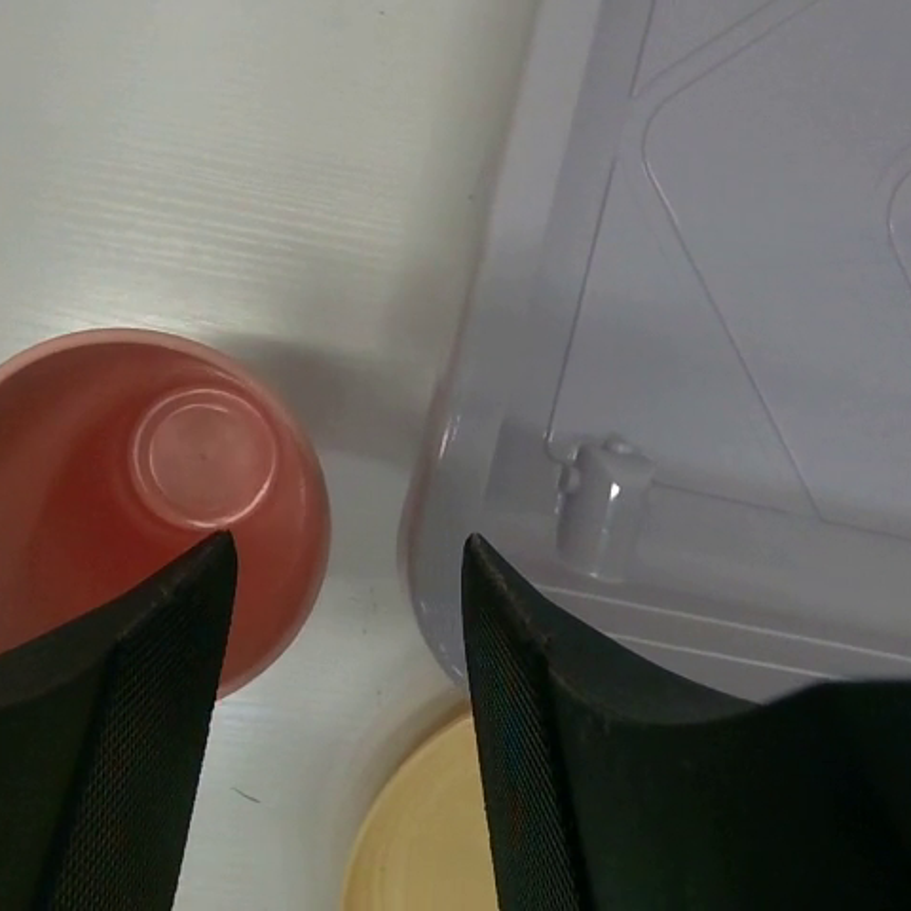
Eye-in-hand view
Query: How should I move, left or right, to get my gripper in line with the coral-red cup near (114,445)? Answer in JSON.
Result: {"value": "left"}
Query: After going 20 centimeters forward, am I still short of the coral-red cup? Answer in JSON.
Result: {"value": false}
